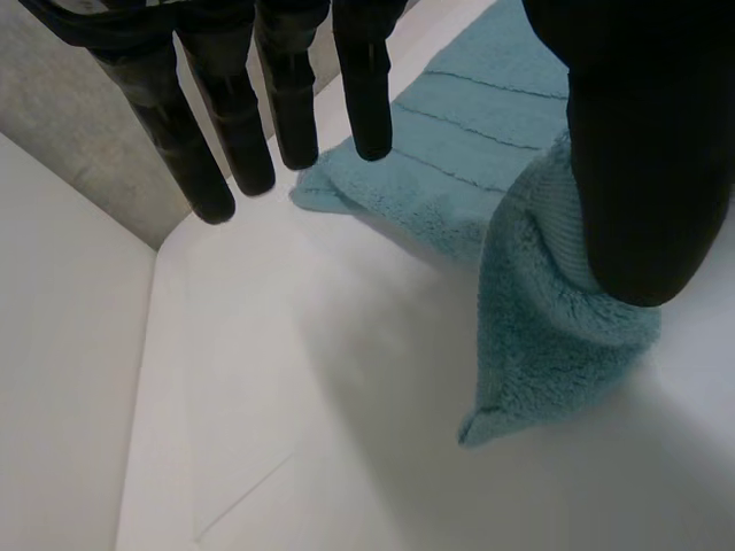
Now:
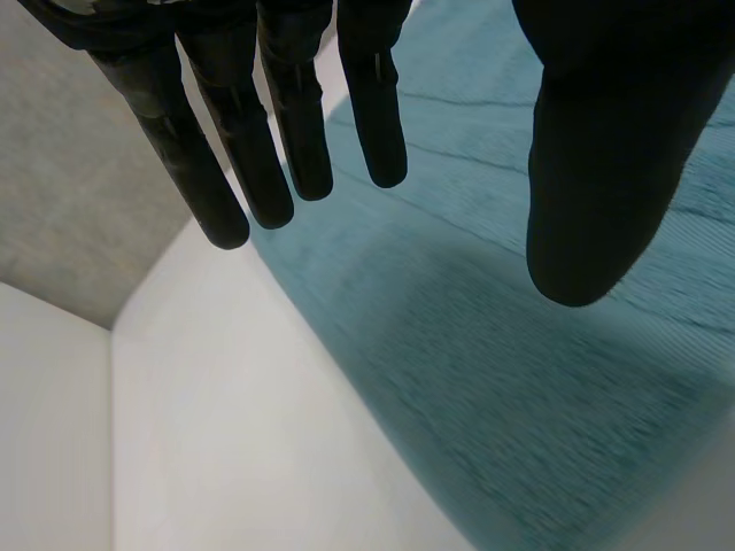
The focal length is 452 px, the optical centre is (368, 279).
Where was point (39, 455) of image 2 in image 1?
[78, 335]
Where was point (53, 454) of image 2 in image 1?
[90, 338]
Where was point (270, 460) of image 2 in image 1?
[277, 367]
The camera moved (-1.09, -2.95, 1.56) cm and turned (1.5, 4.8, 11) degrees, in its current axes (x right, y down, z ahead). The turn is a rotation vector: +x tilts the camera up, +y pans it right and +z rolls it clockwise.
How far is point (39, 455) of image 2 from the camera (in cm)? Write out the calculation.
In image 1: (78, 335)
Lens distortion: small
Without the rotation = (78, 335) rotated by (-1.5, -4.8, -11) degrees = (39, 412)
Shift in y = 412 - 455 = -43 px
Pixels from centre = 412 - 279 = 133 px
Depth = (focal length * move down - pixels from centre * move ahead) / shift = (452 * (-2.95) - 133 * 1.56) / (-43) = (-1333.4 - 207.48) / (-43) = -1540.88 / (-43) = 35.8 cm
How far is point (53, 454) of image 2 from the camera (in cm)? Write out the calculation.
In image 1: (90, 338)
Lens distortion: small
Without the rotation = (90, 338) rotated by (-1.5, -4.8, -11) degrees = (52, 413)
Shift in y = 413 - 454 = -41 px
Pixels from centre = 413 - 279 = 134 px
Depth = (focal length * move down - pixels from centre * move ahead) / shift = (452 * (-2.95) - 134 * 1.56) / (-41) = (-1333.4 - 209.04) / (-41) = -1542.44 / (-41) = 37.6 cm
